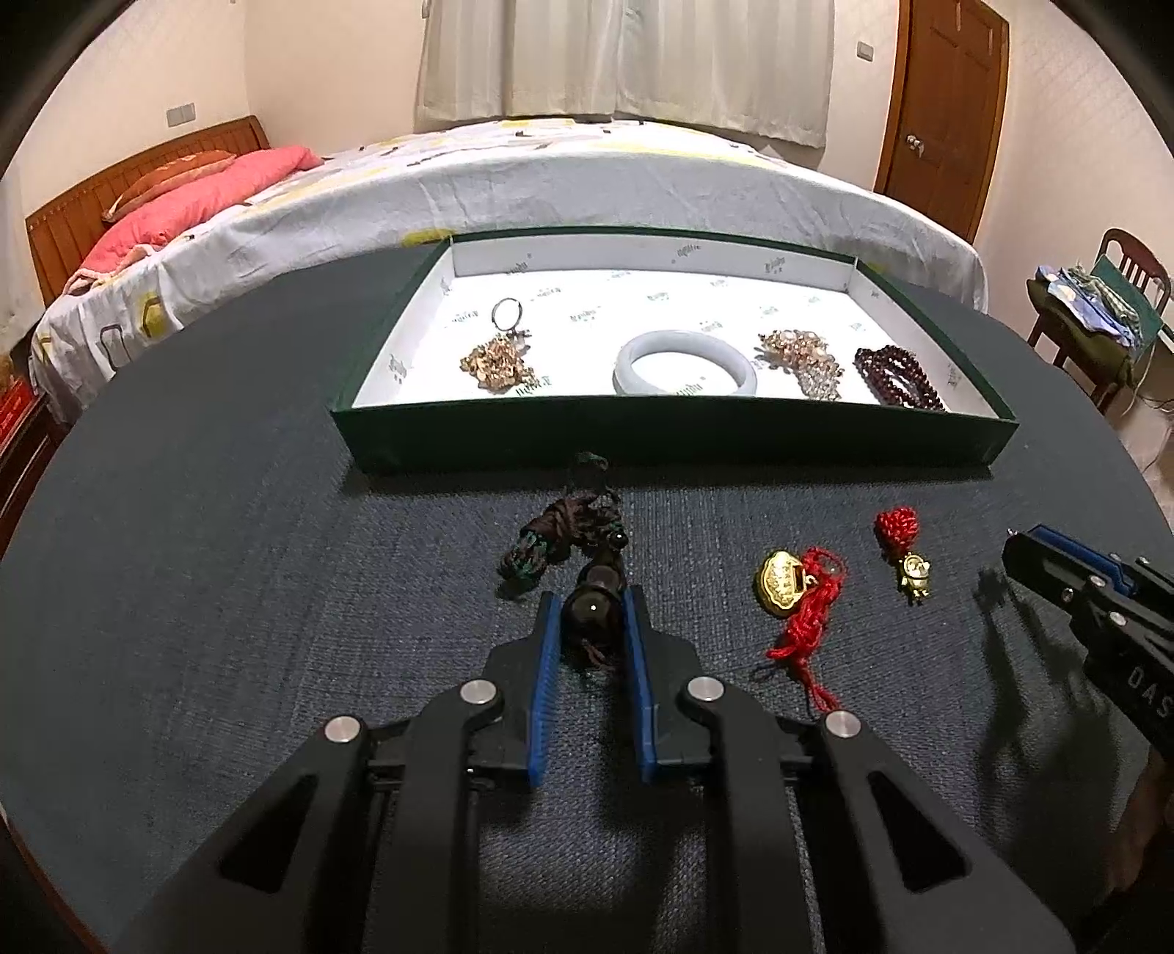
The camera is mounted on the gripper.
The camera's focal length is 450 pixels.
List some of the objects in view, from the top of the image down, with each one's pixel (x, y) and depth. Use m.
bed: [409, 189]; 0.420 m
white jade bangle: [626, 381]; 0.196 m
small gold figurine charm: [914, 569]; 0.137 m
small gold figurine charm: [781, 581]; 0.133 m

